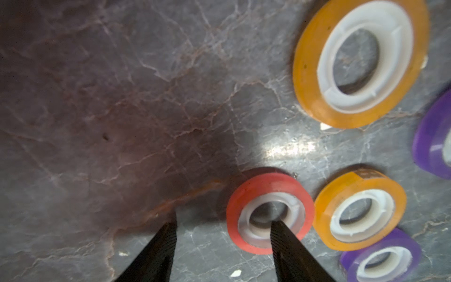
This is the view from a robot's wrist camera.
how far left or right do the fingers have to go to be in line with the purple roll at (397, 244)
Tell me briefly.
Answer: Close to 11.9 cm right.
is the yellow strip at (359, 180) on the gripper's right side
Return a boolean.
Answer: True
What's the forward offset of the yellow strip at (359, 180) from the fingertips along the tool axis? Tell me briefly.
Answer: Approx. 0.7 cm.
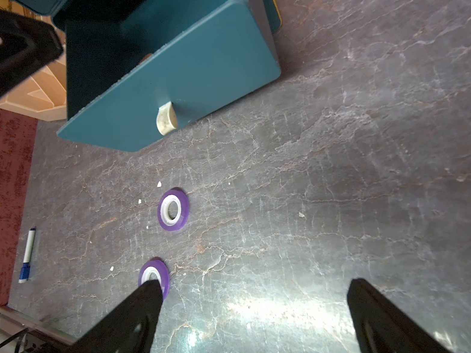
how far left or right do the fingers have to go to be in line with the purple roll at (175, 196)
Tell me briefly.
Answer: Close to 10.7 cm left.
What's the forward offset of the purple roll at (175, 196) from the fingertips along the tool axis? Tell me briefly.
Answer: Approx. 17.8 cm.
